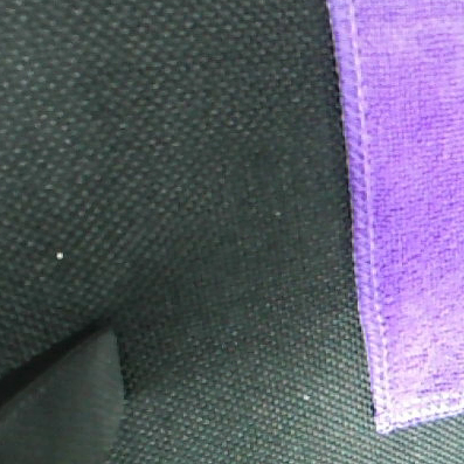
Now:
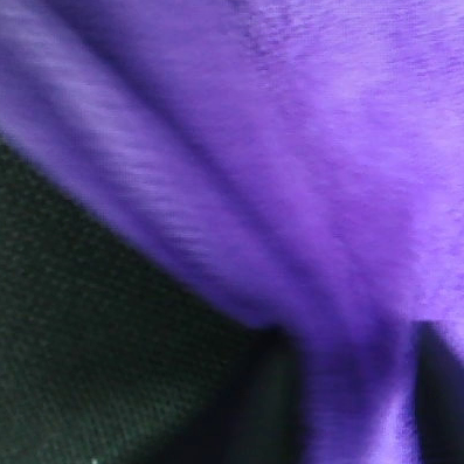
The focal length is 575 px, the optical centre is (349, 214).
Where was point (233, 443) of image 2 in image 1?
on the gripper
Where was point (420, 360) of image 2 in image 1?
on the gripper
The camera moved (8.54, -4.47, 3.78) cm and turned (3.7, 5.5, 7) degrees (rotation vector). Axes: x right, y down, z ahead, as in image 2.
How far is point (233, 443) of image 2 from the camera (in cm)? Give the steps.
Same point in image 1: it moves with the camera, so can't triangulate
Depth ≈ 7.5 cm
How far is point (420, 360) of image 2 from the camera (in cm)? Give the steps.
Same point in image 1: it moves with the camera, so can't triangulate
Depth ≈ 10.8 cm
